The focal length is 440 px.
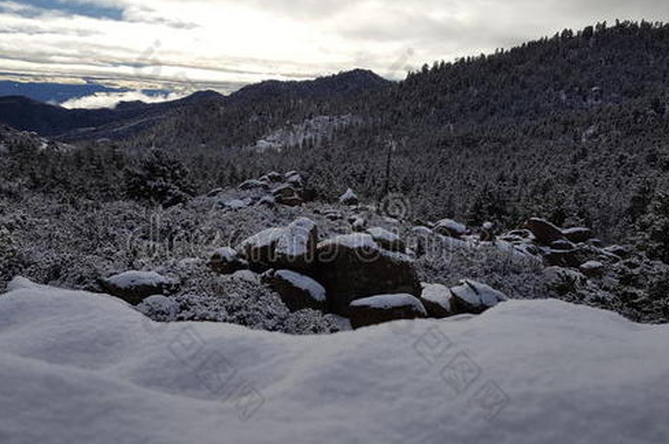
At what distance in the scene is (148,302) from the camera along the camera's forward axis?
8884 millimetres

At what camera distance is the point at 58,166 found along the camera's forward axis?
32.3 meters

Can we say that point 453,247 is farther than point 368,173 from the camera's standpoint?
No

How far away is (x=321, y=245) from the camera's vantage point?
12.2m

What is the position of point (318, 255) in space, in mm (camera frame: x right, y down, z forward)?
(-443, 932, 12053)

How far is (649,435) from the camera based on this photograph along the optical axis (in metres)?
3.08

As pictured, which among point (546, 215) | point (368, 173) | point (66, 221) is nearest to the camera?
point (66, 221)

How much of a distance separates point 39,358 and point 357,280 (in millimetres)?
7968

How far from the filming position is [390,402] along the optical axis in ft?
11.7

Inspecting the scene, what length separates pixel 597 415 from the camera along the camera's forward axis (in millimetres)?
3212

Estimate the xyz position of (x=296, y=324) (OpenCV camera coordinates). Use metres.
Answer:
(-0.81, 2.19, 9.32)

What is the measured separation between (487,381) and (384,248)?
368 inches

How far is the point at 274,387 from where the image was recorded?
156 inches

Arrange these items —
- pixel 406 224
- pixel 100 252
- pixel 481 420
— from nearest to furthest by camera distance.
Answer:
1. pixel 481 420
2. pixel 100 252
3. pixel 406 224

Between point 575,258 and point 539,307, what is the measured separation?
59.5 feet

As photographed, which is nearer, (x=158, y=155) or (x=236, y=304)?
(x=236, y=304)

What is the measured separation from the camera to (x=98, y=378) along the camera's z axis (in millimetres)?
3658

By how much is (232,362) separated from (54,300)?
9.61 feet

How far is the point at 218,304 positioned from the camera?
9144 mm

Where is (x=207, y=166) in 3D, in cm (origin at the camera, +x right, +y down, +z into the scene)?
(-1936, -845, 6592)

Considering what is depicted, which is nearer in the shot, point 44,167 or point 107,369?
point 107,369

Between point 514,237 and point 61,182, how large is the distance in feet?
93.6

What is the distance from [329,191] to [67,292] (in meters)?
34.2
